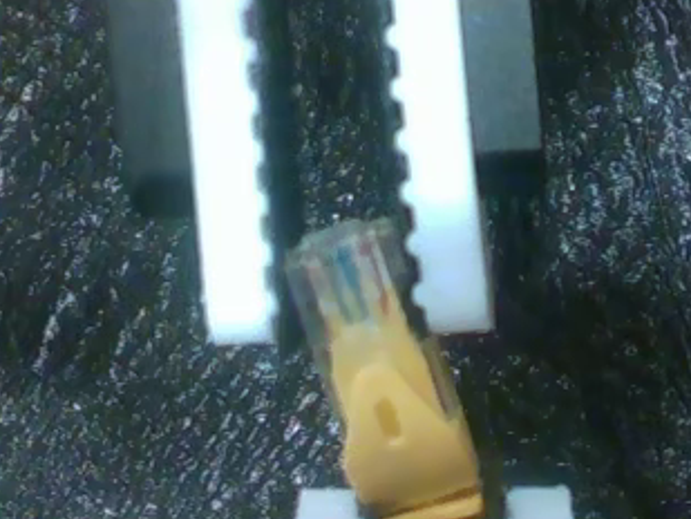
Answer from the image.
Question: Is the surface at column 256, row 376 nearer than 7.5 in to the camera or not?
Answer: No

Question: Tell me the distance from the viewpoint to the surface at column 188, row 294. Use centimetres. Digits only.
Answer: 41.6

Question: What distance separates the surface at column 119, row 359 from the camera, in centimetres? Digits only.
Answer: 41.8

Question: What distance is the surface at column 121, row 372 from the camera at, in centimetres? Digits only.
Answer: 41.7

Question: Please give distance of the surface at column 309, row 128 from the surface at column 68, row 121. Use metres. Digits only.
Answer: 0.078

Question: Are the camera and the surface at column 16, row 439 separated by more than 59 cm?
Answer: No

